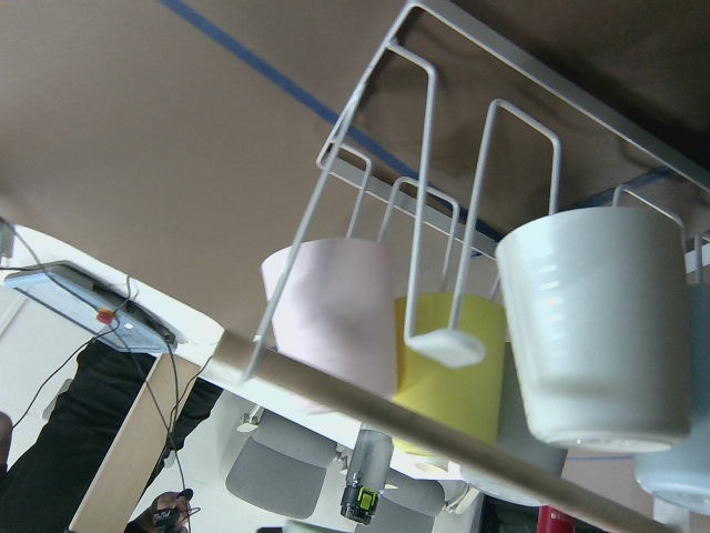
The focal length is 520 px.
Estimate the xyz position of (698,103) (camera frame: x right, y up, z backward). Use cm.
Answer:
(16.4, 7.9, -24.5)

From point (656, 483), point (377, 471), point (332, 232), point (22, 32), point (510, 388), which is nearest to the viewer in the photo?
point (656, 483)

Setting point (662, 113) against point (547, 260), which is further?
point (662, 113)

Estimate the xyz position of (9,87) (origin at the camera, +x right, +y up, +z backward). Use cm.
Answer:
(-25.5, 13.5, -37.8)

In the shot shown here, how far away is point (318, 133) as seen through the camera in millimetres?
333

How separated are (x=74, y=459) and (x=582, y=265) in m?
1.523

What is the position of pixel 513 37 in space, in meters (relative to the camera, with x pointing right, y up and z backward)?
(0.074, 0.110, -0.244)

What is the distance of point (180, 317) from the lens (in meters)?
0.978

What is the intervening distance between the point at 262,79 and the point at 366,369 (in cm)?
18.2

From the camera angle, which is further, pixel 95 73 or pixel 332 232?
pixel 332 232

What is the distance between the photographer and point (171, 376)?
1.183 metres

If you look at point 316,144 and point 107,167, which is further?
point 107,167

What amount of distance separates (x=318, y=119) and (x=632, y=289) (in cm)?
20.9

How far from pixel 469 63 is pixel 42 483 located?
4.952ft

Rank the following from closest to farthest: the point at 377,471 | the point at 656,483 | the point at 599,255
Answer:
1. the point at 599,255
2. the point at 656,483
3. the point at 377,471

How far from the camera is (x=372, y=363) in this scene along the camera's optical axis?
259 millimetres

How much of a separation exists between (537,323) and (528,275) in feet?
0.063

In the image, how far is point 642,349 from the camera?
0.606ft

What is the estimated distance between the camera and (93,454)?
4.552ft

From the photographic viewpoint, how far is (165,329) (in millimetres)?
1056

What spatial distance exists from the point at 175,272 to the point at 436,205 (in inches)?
13.16

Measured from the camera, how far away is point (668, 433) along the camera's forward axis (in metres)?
0.181

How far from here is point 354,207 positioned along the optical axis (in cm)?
38.4
